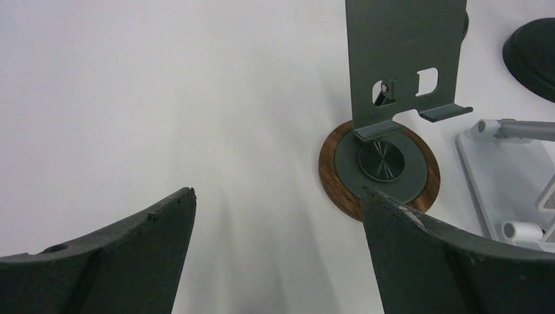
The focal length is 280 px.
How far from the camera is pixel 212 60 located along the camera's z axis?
11.33 inches

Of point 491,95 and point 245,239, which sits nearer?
point 245,239

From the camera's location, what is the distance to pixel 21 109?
259 millimetres

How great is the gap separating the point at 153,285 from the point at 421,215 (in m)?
0.099

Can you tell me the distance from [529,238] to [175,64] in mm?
317

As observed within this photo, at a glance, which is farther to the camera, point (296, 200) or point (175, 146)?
point (175, 146)

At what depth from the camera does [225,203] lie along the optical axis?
21.3cm

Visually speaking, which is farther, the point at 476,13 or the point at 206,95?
the point at 476,13

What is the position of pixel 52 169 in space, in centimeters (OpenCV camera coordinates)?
(-18.7, 0.9, 22.8)

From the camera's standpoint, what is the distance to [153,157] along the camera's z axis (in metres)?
0.233

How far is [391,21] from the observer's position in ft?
0.466

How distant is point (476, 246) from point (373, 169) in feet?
0.458

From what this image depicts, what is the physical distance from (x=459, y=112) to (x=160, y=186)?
0.696ft

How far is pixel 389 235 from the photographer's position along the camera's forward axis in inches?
4.33

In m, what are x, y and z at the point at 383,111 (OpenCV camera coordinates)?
(0.058, -0.027, 0.163)

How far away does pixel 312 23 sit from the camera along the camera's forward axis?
0.316 metres

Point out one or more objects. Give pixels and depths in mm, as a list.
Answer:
- silver stand (504, 176): 218 mm

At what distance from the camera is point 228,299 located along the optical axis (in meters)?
0.181
